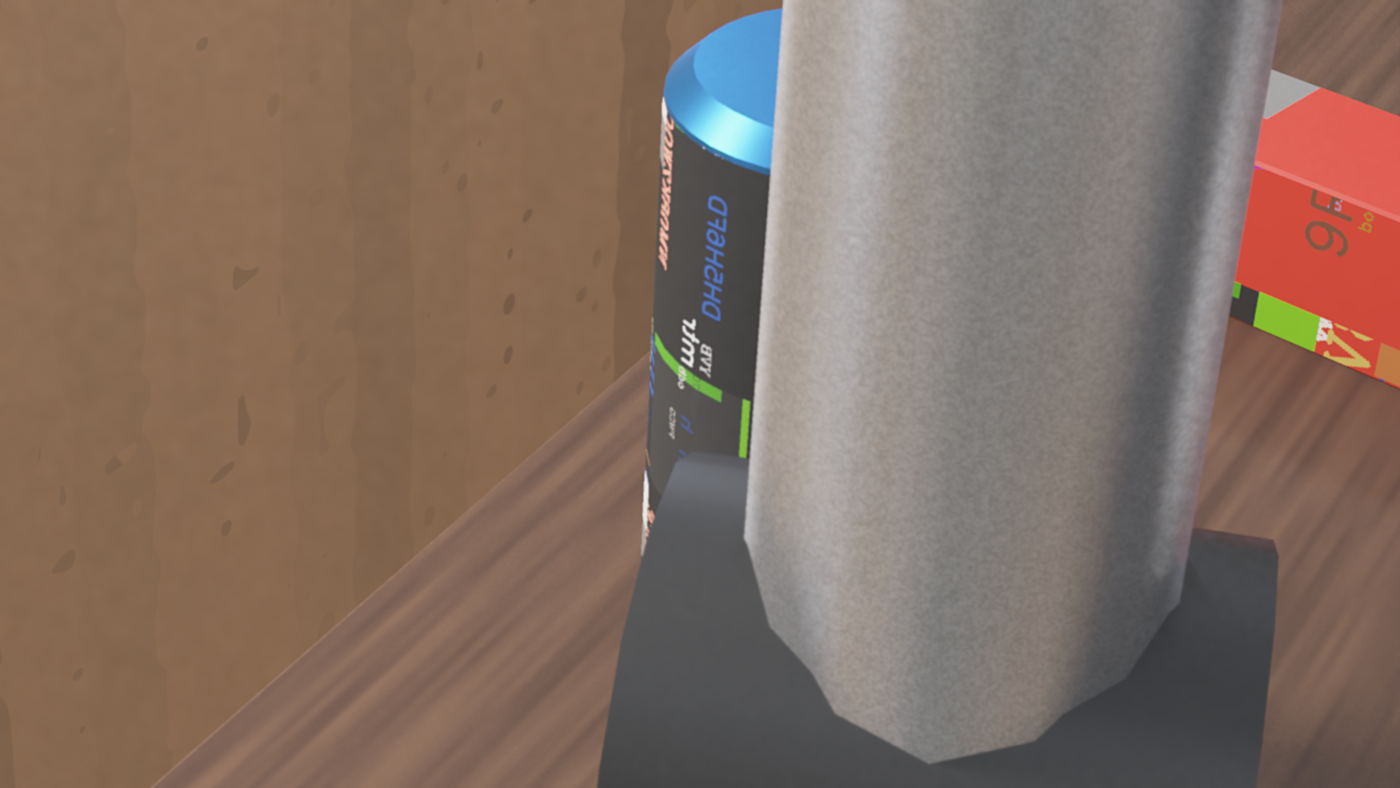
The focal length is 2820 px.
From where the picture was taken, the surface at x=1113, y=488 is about 29.2 centimetres away.
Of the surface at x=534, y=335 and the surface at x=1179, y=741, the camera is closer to the surface at x=1179, y=741.
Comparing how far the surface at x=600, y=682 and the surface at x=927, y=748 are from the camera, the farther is the surface at x=600, y=682.
